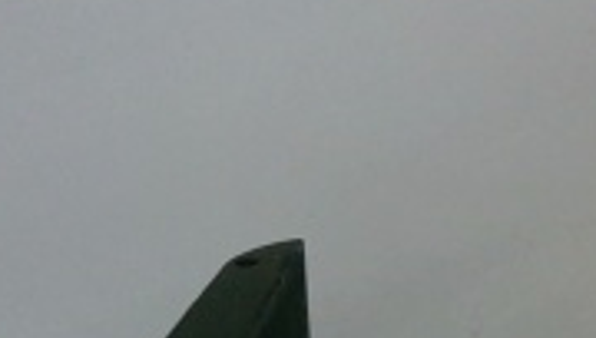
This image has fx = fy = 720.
**I'm wondering how far point column 190, row 226 is from point column 346, row 223. (Unit: inches) Reply in plain English.**
The distance is about 1.7 inches.

**Which is nearer to the camera, would you say: point column 193, row 230 or point column 316, row 21? Reply in plain English.**
Pretty sure it's point column 193, row 230.

**How far is it from point column 213, row 246 over to point column 226, row 286, in inches? Reply in plain English.**
Just about 4.6 inches.

**What's the z-distance of point column 213, row 246 from the camera, in inches? Reply in plain English.**
I'd estimate 8.2 inches.

**What depth would a depth sensor at the camera report for point column 57, row 250, in inches? Reply in plain English.**
Maybe 8.3 inches.

**Say the depth of point column 190, row 226. (Unit: inches) Reply in plain English.**
Approximately 8.4 inches.

**is point column 226, row 286 more distant from the lens than point column 346, row 223
(yes/no)**
no

